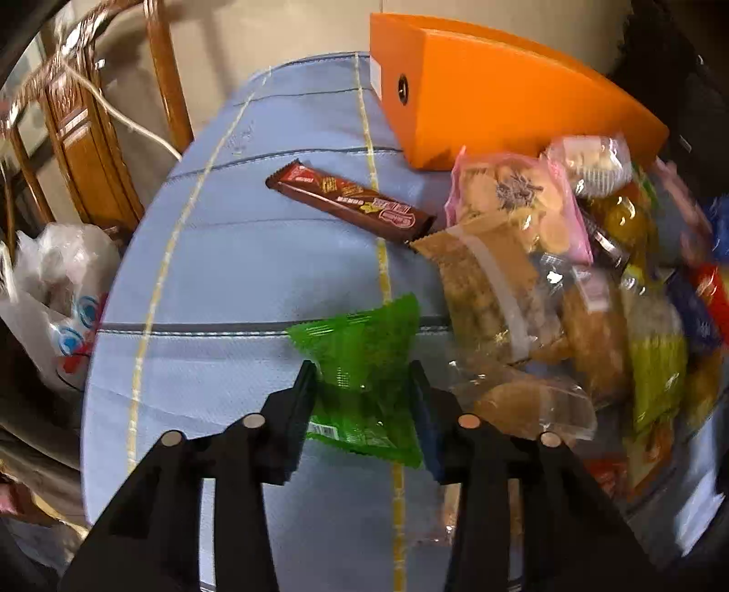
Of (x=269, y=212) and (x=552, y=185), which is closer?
(x=552, y=185)

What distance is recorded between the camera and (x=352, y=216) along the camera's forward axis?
0.175 metres

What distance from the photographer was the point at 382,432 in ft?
0.344

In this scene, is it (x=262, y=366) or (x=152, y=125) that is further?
(x=152, y=125)

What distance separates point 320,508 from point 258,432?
7.2 centimetres

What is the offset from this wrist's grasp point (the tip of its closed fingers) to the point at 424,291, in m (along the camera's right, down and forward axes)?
(0.037, -0.040, 0.027)

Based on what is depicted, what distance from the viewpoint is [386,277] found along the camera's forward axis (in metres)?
0.163

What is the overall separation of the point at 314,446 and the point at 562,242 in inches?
7.34

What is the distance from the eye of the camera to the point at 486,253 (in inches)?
5.37

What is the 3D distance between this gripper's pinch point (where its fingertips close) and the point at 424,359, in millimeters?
35

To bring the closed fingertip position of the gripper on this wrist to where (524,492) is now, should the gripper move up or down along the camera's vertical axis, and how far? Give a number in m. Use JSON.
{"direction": "down", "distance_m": 0.018}

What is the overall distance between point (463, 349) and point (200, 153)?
0.318 meters

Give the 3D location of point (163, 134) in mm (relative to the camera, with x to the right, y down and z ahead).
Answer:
(-458, -390, 444)

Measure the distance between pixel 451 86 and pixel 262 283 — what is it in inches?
7.04

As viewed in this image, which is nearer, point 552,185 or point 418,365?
point 418,365

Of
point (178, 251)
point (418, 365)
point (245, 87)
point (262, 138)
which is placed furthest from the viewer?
point (245, 87)

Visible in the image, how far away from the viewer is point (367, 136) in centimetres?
23.4

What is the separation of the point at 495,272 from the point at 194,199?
0.240 m

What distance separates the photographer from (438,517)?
4.04 inches

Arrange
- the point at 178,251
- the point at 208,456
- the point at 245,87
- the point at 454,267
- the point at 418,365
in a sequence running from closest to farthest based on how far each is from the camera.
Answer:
1. the point at 208,456
2. the point at 418,365
3. the point at 454,267
4. the point at 178,251
5. the point at 245,87

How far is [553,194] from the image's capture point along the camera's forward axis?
5.62 inches

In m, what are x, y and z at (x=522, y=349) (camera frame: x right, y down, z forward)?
(0.081, 0.024, 0.122)

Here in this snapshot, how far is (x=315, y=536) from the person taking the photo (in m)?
0.100

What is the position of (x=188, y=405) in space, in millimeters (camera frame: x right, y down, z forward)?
(-97, 59, 130)

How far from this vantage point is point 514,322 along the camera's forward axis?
0.122 metres

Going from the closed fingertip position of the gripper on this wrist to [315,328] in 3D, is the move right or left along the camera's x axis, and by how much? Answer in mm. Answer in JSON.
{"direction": "left", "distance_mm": 20}

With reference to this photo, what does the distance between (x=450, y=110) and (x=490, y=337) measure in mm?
153
